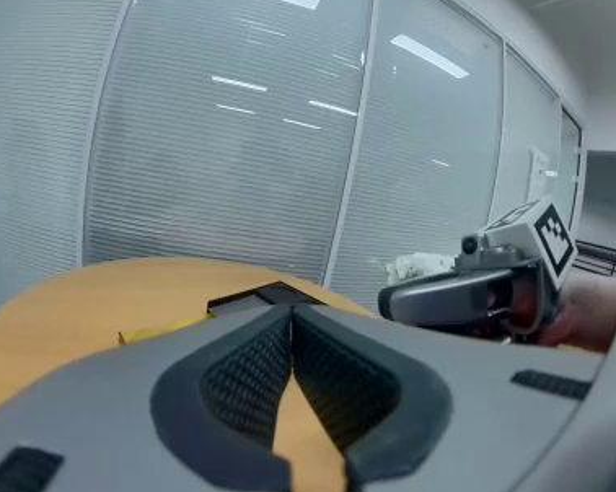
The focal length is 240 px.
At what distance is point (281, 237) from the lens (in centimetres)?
105.8

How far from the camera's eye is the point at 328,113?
942 mm

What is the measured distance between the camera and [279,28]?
2.490ft

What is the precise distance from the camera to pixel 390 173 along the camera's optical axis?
43.99 inches

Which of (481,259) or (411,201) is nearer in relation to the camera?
(481,259)

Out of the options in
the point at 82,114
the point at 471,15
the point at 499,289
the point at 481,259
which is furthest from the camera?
the point at 471,15

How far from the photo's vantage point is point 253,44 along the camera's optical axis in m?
0.756

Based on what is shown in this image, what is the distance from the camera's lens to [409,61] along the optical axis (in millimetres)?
971

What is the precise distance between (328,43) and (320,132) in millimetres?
415

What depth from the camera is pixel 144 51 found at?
2.085 feet

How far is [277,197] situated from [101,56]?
950mm

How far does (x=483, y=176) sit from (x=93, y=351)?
6.164 feet

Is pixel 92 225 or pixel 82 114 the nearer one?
pixel 82 114

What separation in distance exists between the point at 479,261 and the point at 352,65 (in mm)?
1057

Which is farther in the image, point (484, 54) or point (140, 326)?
point (484, 54)

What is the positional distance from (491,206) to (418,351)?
1.816 meters

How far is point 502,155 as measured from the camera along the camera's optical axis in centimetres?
136.3

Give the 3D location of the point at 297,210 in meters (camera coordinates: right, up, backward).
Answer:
(-0.044, 0.147, -1.041)

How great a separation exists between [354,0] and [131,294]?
1481 millimetres

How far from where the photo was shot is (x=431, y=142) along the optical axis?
3.750 feet

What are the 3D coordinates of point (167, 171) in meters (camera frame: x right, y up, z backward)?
(-0.550, 0.272, -0.833)

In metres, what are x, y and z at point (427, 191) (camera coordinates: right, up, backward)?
(0.635, 0.265, -1.223)

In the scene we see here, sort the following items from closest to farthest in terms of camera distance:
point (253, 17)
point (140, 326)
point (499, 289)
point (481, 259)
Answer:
1. point (499, 289)
2. point (481, 259)
3. point (140, 326)
4. point (253, 17)
